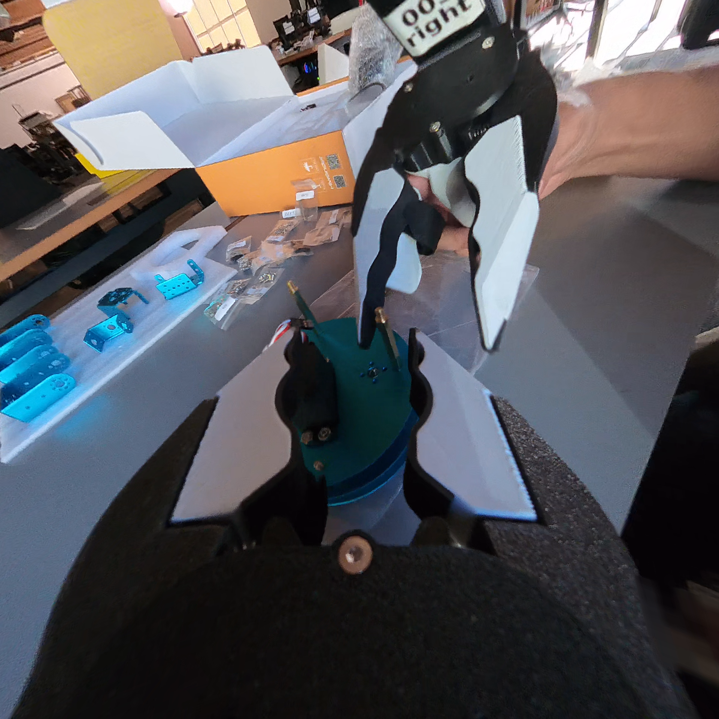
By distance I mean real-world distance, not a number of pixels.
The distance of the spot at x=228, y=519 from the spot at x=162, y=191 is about 1468 mm.
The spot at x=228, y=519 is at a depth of 61 mm.
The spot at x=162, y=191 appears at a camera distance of 1148 mm.
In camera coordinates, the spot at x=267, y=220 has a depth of 488 mm.
